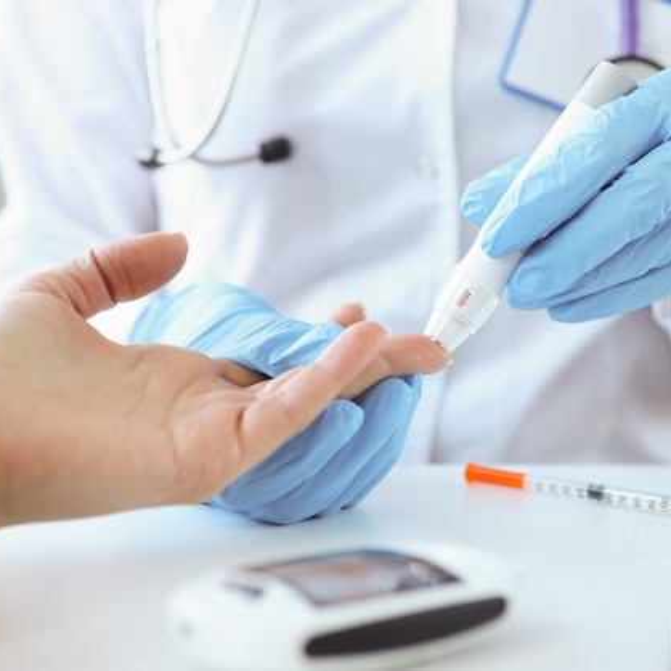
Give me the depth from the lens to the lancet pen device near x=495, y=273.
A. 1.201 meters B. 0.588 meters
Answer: B. 0.588 meters
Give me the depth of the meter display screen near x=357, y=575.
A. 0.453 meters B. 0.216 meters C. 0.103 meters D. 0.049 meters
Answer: A. 0.453 meters
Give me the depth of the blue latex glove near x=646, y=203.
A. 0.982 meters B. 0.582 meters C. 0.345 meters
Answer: B. 0.582 meters
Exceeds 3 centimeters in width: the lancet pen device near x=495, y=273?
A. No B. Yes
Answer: A. No
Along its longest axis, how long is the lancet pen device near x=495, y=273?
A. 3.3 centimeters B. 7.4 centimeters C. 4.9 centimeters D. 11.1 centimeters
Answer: D. 11.1 centimeters
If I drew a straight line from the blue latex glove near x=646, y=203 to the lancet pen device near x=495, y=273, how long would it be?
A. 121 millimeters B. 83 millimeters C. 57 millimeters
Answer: C. 57 millimeters
